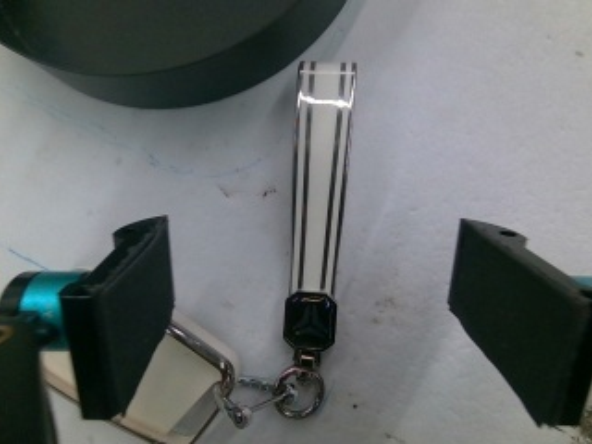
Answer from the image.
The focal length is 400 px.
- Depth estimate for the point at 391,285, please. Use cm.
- 14 cm.
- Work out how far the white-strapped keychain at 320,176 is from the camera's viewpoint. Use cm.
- 13 cm.
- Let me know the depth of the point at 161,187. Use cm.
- 14 cm.
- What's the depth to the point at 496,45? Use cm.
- 14 cm.
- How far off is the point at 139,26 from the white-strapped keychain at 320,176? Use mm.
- 90 mm.
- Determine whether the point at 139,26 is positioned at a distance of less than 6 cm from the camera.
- No.
